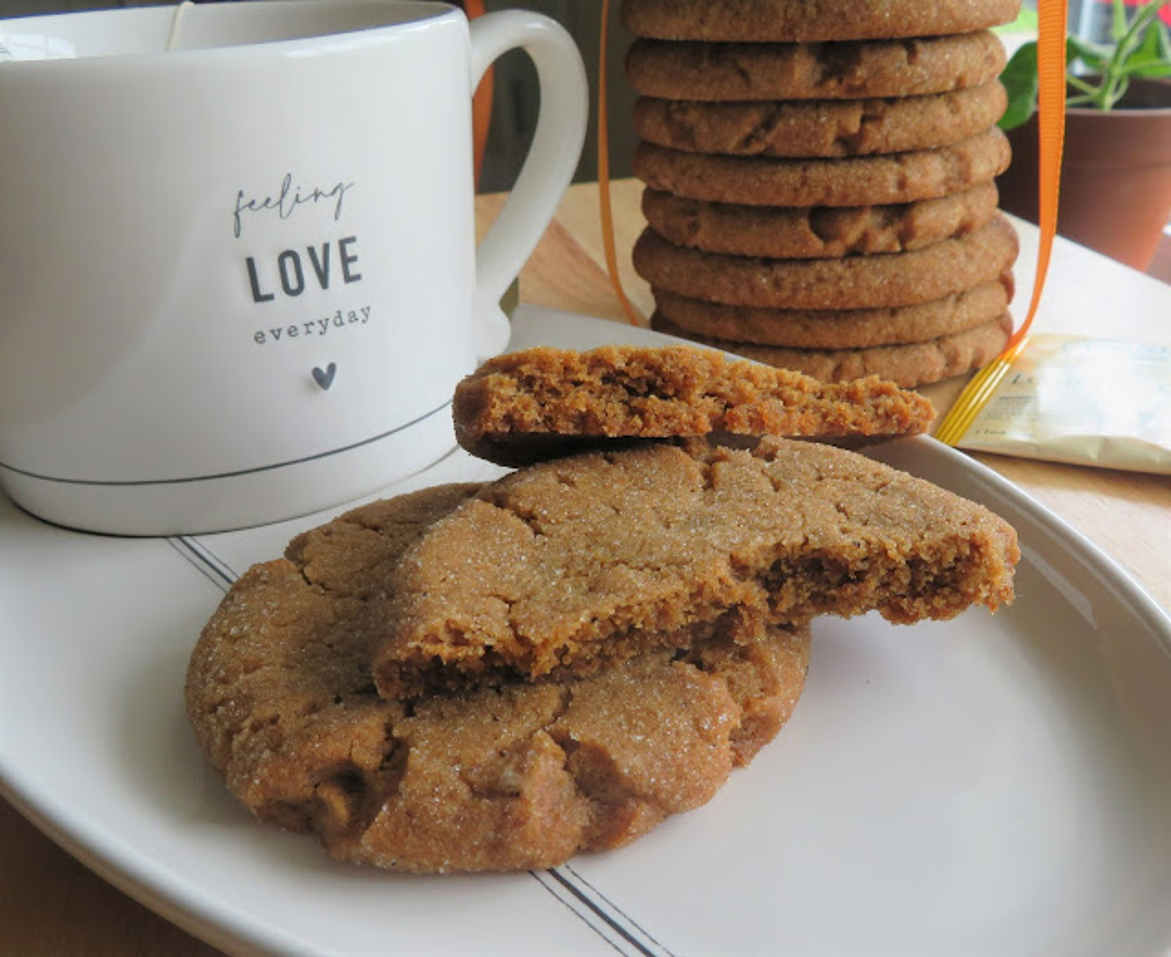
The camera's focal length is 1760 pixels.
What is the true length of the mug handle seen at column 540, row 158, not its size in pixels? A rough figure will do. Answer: Approx. 0.07 meters
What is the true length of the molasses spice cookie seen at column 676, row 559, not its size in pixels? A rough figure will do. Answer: Approx. 0.10 meters
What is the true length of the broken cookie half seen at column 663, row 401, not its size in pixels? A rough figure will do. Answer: Approx. 0.08 meters
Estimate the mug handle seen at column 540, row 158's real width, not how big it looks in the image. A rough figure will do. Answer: Approx. 0.03 meters
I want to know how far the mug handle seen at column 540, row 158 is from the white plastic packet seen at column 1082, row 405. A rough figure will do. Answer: Approx. 0.13 meters
